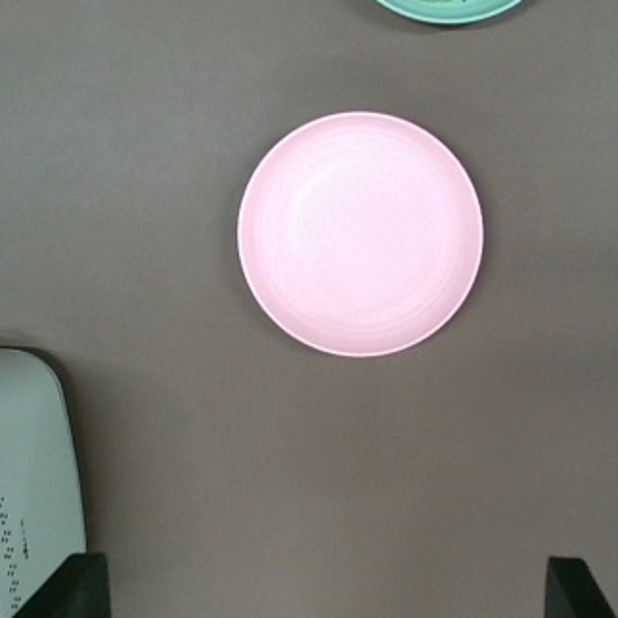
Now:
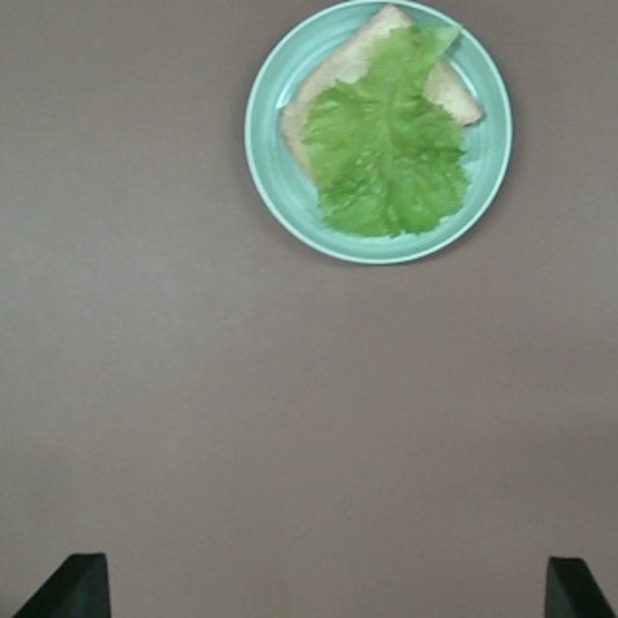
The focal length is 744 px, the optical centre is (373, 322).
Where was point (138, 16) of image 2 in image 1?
out of view
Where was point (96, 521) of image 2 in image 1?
[193, 291]
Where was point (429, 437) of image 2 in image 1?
[502, 197]
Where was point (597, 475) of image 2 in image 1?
out of view
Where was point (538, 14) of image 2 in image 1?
out of view
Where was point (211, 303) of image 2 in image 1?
[289, 75]
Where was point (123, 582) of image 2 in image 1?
[222, 346]
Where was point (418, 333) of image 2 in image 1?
[489, 97]
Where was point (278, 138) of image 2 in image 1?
out of view
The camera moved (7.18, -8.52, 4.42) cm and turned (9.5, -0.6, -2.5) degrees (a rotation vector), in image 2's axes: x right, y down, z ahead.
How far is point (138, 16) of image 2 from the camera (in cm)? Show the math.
Match in image 1: out of view, so can't triangulate
Depth by eye ≈ 58.0 cm
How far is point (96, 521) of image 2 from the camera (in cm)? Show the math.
Match in image 1: (193, 291)
Lens distortion: small
Corrected for the turn = (193, 291) rotated by (-9.5, 0.6, 2.5) degrees = (199, 407)
Disparity in y = 407 − 521 = -114 px
Pixels from centre = 407 − 322 = 85 px
Depth = (focal length × move down − pixels from centre × move ahead) / disparity = (744 × (-8.52) − 85 × 4.42) / (-114) = (-6338.88 − 375.7) / (-114) = -6714.58 / (-114) = 58.9 cm
